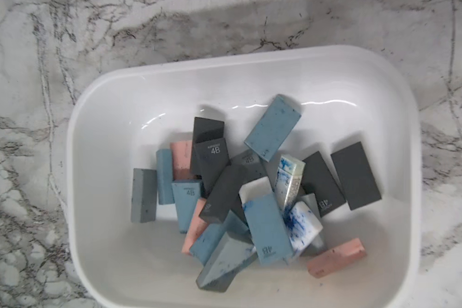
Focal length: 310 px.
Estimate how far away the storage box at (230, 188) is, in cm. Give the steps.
Actual size ~ 25.3 cm
Edges: (66, 188), (422, 188)
Apparent size = 422 - 66 = 356 px
Distance = focal length * actual size / apparent size = 310 * 25.3 / 356 = 22.0 cm
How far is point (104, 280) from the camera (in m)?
0.24
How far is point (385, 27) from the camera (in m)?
0.25
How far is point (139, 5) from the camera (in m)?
0.30
